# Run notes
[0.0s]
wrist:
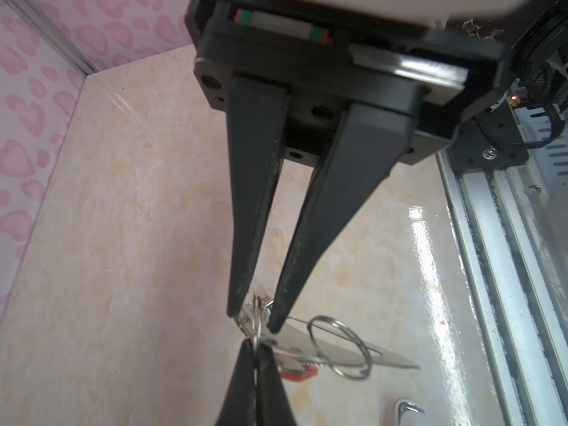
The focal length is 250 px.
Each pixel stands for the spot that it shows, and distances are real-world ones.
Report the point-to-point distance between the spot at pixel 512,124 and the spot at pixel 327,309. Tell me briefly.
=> Roughly 302mm in a straight line.
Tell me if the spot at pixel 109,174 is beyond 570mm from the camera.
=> No.
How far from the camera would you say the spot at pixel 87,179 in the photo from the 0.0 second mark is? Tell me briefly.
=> Depth: 446mm.
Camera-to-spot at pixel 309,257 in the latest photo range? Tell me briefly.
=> It's 85mm away.
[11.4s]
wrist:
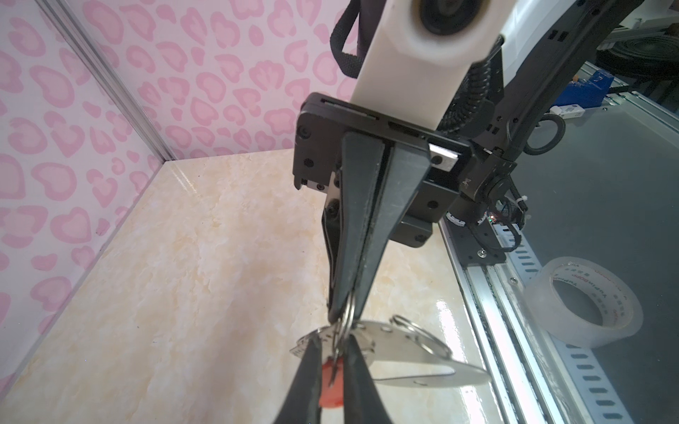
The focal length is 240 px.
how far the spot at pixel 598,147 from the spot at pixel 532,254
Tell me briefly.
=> Approximately 340mm.
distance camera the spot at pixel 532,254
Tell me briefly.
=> I'd estimate 392mm.
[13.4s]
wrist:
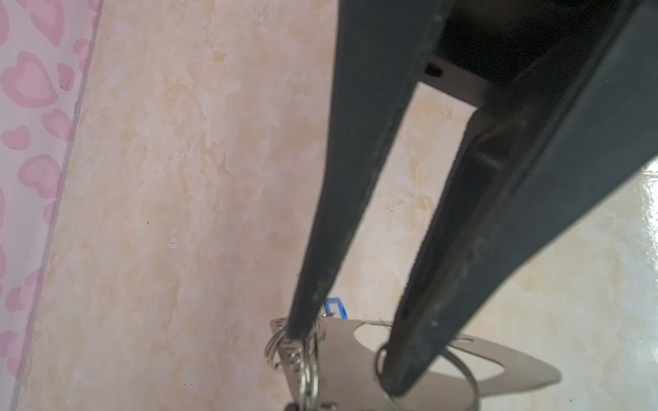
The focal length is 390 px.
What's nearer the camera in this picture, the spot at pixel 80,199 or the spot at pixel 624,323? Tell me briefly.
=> I'd say the spot at pixel 624,323.
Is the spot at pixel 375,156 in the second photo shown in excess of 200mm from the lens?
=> No.
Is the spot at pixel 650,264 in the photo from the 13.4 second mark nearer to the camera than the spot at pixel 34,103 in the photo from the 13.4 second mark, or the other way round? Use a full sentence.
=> The nearer one is the spot at pixel 650,264 in the photo from the 13.4 second mark.
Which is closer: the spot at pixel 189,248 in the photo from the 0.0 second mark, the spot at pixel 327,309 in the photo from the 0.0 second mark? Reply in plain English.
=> the spot at pixel 327,309 in the photo from the 0.0 second mark
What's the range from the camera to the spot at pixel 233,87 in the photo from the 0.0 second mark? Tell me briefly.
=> It's 75mm away.
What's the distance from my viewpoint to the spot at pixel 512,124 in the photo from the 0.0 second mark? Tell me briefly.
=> Roughly 329mm.
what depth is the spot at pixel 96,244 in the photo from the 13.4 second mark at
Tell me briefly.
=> Close to 490mm.
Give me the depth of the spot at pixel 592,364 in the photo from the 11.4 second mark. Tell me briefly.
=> About 296mm.
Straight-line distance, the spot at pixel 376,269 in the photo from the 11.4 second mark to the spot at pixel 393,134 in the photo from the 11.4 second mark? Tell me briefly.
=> It's about 65mm.
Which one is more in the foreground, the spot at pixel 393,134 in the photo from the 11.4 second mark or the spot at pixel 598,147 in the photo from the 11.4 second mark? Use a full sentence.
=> That would be the spot at pixel 393,134 in the photo from the 11.4 second mark.
